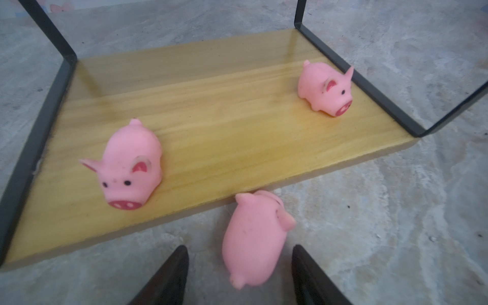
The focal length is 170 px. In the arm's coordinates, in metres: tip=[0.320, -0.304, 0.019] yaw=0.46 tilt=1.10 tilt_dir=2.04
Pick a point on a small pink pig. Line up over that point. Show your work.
Small pink pig: at (261, 223)
Going straight down, the gripper lands at: (239, 255)
Gap right in the image ≈ 0.012 m
Gap up in the image ≈ 0.010 m
Image right, in the arm's axes = (cos(yaw), sin(yaw)) = (cos(0.46), sin(0.46)) = (0.896, 0.444)
Image up, in the arm's axes = (-sin(yaw), cos(yaw)) = (-0.444, 0.896)
Move = gap right × image right + gap up × image up = 0.012 × (0.896, 0.444) + 0.010 × (-0.444, 0.896) = (0.006, 0.014) m
New position = tip + move = (0.320, -0.304) + (0.006, 0.014) = (0.326, -0.290) m
Length of the move = √(0.006² + 0.014²) = 0.015 m
Lined up before the move (within 0.02 m)? 0.015 < 0.02, so yes
